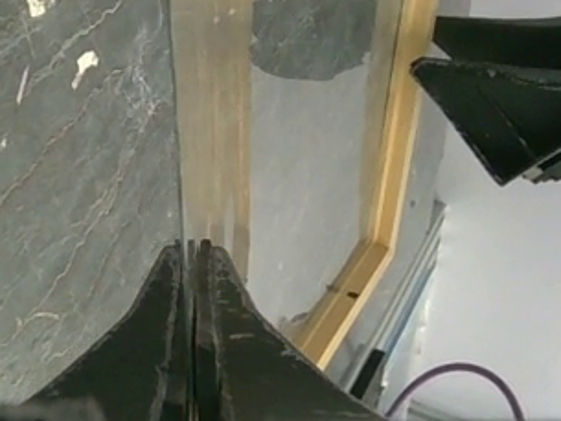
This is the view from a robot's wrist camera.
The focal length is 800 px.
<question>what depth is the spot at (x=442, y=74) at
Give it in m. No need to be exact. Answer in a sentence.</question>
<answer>The distance between the camera and the spot at (x=442, y=74) comes out to 0.43 meters.</answer>
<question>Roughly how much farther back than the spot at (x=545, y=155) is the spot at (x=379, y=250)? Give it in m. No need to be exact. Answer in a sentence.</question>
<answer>Compared with the spot at (x=545, y=155), the spot at (x=379, y=250) is farther from the lens by 0.08 meters.</answer>
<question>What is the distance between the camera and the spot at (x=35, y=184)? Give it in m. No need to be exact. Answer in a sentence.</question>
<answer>The z-distance from the camera to the spot at (x=35, y=184) is 0.18 meters.</answer>
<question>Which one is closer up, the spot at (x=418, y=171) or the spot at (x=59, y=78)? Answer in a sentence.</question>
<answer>Between the spot at (x=59, y=78) and the spot at (x=418, y=171), the nearer to the camera turns out to be the spot at (x=59, y=78).</answer>
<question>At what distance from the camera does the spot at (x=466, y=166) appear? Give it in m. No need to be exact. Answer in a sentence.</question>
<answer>The distance from the camera to the spot at (x=466, y=166) is 0.79 meters.</answer>
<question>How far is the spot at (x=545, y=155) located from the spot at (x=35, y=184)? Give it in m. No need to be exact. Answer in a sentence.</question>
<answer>The spot at (x=545, y=155) and the spot at (x=35, y=184) sit about 0.32 meters from each other.</answer>
